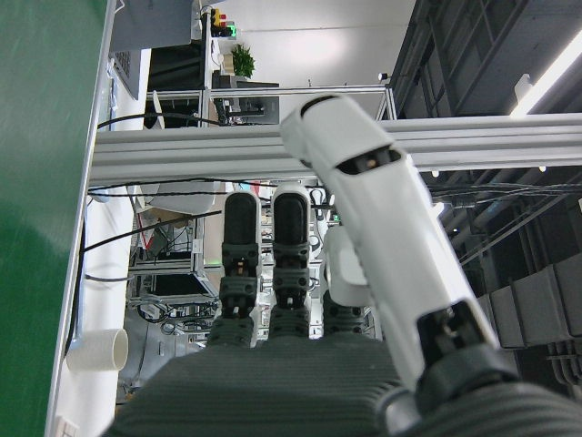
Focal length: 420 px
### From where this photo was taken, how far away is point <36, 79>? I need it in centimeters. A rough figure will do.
28 cm

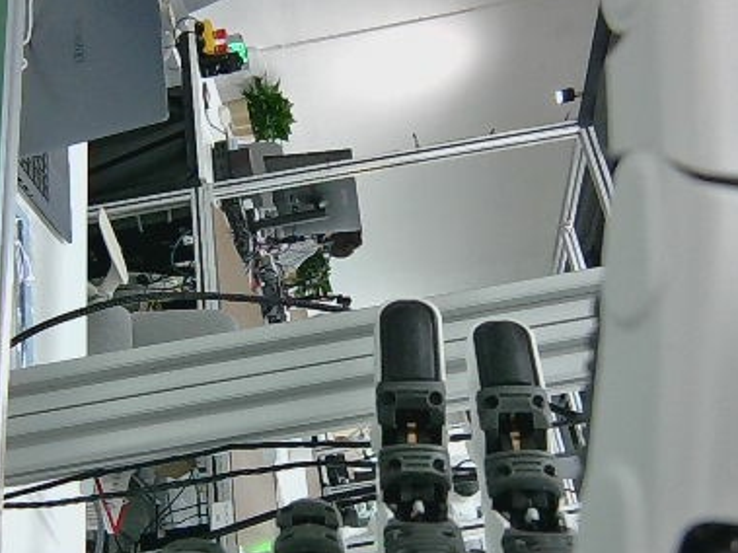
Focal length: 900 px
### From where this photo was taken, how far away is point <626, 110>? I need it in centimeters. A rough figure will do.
9 cm

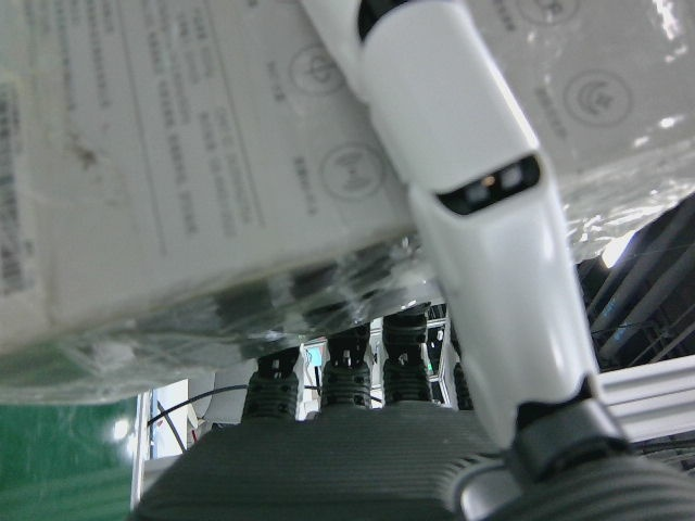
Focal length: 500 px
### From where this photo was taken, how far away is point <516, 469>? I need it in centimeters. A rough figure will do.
8 cm

